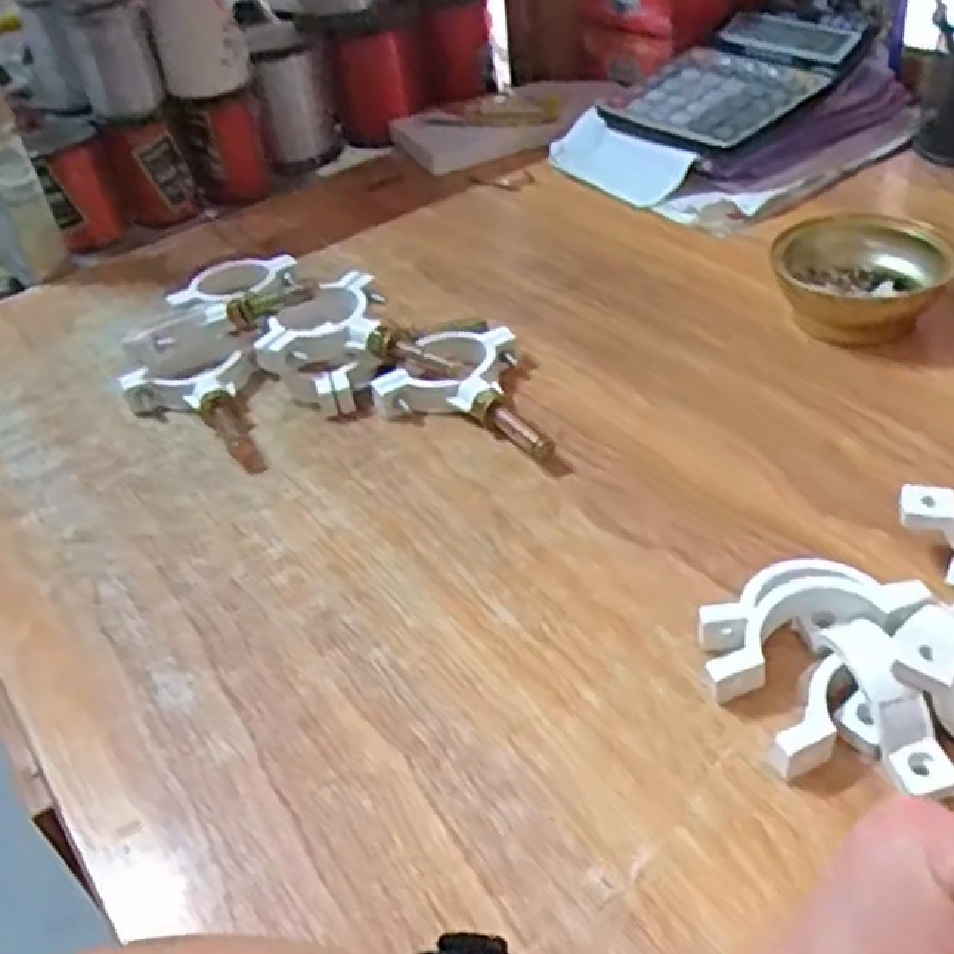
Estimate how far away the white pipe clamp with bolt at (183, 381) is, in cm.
54.6
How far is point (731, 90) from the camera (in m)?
0.734
